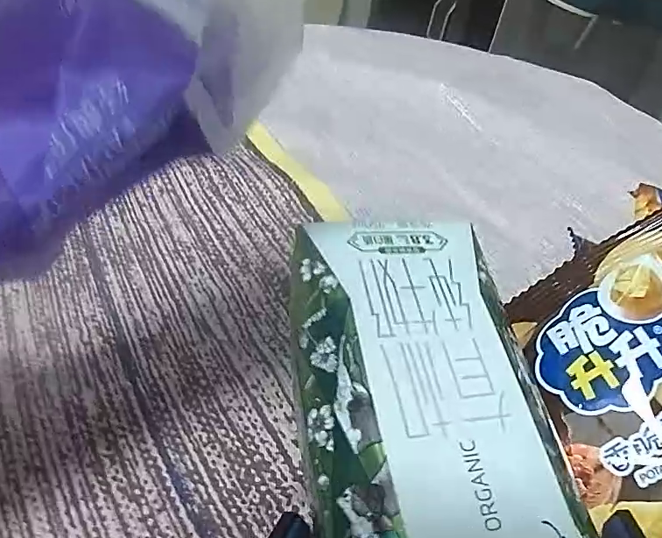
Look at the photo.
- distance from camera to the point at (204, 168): 9.2 in
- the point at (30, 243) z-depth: 3.5 in
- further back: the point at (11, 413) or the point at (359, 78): The point at (359, 78)
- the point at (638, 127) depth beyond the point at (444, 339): 9.4 in
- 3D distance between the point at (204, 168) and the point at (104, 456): 5.4 in
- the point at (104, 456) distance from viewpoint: 5.2 in
